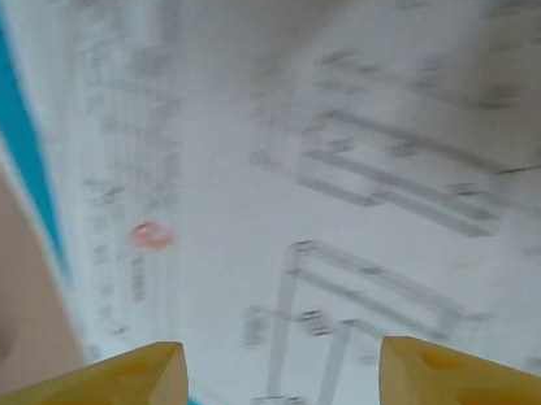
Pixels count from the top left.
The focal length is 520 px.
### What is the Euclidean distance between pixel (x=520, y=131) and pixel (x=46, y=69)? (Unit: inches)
Approximately 6.2 inches.

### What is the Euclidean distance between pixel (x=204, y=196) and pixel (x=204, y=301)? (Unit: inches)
Approximately 1.7 inches.

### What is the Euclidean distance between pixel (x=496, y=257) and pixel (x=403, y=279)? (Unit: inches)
Approximately 1.0 inches.

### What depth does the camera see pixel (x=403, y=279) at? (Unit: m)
0.133 meters, roughly.

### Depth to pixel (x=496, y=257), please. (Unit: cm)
Maybe 11.7 centimeters.

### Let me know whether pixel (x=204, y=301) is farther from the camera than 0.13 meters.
yep

